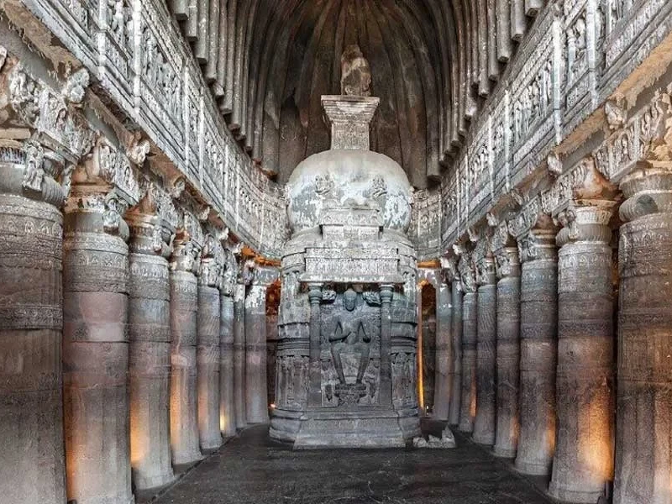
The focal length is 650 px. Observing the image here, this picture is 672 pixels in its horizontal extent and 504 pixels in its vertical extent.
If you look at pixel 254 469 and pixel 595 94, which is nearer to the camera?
pixel 595 94

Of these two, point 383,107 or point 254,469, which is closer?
point 254,469

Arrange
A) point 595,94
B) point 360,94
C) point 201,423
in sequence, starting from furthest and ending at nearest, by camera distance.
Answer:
1. point 360,94
2. point 201,423
3. point 595,94

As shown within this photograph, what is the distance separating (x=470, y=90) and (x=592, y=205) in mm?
7204

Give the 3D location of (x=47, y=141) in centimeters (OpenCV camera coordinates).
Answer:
(-273, -104, 621)

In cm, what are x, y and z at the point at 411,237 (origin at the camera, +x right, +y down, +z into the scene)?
(246, -48, 2123)

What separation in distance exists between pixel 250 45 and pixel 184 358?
33.6 feet

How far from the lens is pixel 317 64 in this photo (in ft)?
74.7

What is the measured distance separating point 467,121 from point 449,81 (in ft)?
10.7

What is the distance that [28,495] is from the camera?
18.7ft

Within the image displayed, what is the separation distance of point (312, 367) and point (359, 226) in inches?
127

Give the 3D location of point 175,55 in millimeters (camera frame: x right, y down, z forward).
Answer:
(-2817, -3438, 11459)

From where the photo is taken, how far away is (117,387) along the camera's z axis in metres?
8.18

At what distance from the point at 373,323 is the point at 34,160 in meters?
9.13

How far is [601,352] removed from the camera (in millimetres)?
8963

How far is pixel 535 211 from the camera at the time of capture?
35.2ft

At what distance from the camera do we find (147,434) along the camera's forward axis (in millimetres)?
9913

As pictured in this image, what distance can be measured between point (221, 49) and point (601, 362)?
10583mm

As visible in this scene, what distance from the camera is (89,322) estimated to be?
800cm

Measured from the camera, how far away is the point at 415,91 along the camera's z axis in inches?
879

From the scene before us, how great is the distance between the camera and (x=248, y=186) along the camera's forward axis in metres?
18.6

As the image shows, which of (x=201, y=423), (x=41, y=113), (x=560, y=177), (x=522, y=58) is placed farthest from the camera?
(x=201, y=423)

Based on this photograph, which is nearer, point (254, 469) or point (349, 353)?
point (254, 469)
